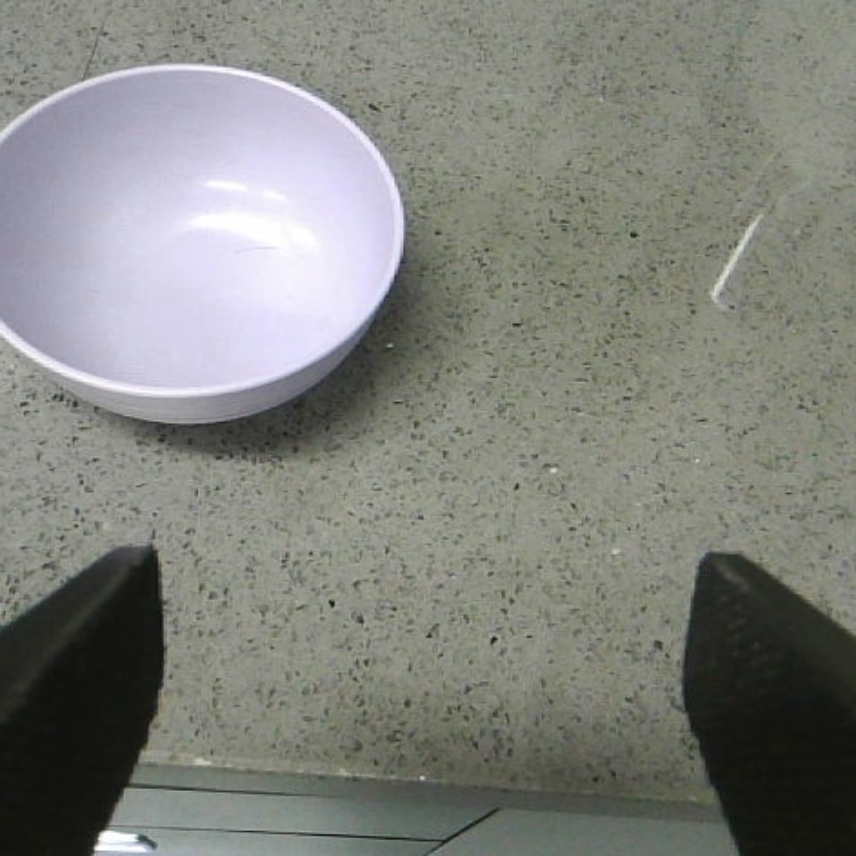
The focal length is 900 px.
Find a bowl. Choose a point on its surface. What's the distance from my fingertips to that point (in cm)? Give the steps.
Where the fingertips would meet: pixel (433, 616), depth ≈ 12.0 cm
Bowl: pixel (177, 237), depth ≈ 32.6 cm
Ahead = object depth - fingertip depth = 32.6 - 12.0 = 20.6 cm
Right of the fingertips ≈ -9.2 cm
Down from the fingertips ≈ -8.6 cm
Straight-line distance = √(ahead² + right² + down²) = √(20.6² + (-9.2)² + (-8.6)²) = 24.1 cm
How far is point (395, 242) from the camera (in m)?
0.282
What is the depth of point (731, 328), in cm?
35.8
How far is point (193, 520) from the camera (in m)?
0.288
